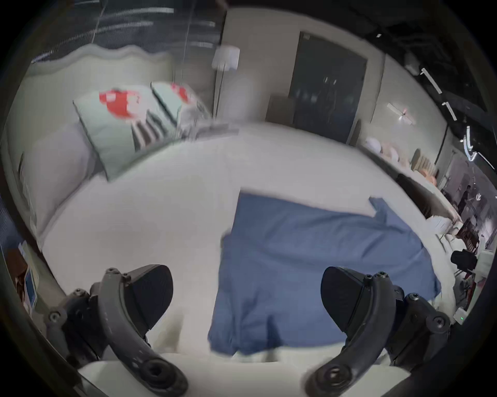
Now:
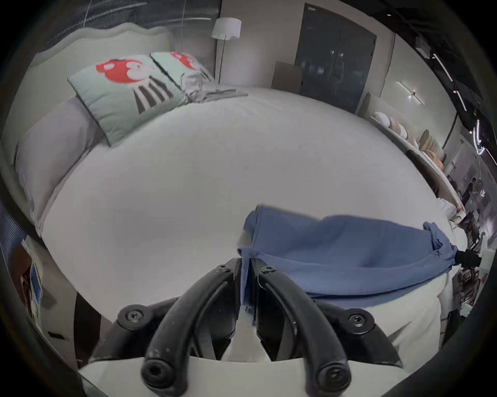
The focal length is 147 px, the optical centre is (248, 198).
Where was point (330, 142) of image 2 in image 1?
[310, 182]
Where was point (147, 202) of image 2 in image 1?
[137, 240]
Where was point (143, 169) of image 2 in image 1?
[135, 209]
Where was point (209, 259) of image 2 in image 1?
[182, 293]
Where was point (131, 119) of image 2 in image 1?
[128, 155]
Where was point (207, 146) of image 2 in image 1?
[191, 191]
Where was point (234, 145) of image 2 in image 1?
[215, 190]
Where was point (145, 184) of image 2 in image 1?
[136, 223]
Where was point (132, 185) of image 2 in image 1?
[126, 222]
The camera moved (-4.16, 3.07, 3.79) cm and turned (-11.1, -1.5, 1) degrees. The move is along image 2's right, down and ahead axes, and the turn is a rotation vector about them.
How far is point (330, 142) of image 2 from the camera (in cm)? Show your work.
Match in image 1: (310, 182)
Lens distortion: too large to triangulate
Depth by eye: about 38.0 cm
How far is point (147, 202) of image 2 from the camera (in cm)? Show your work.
Match in image 1: (137, 240)
Lens distortion: too large to triangulate
Depth by eye: about 18.5 cm
